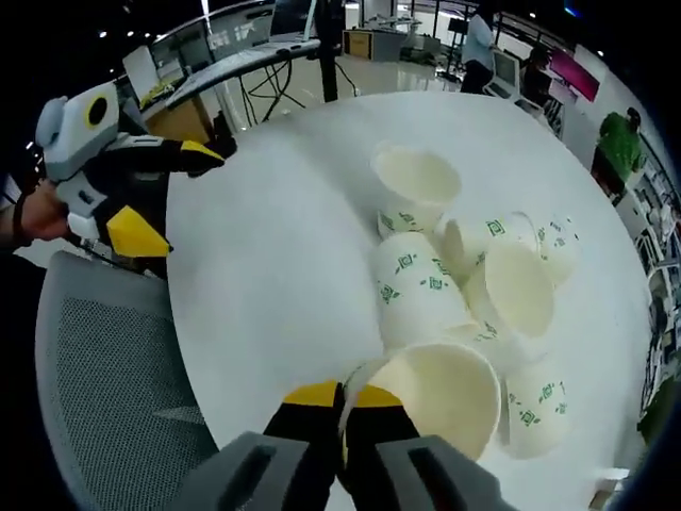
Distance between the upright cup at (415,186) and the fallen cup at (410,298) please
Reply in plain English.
approx 8.8 centimetres

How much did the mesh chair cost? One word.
Unknown

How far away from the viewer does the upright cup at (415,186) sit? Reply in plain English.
I'd estimate 16.0 centimetres.

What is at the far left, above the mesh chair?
A hand-held gripper with yellow-tipped fingers

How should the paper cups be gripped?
Grip them gently by the rim or side so the thin paper doesn't crush.

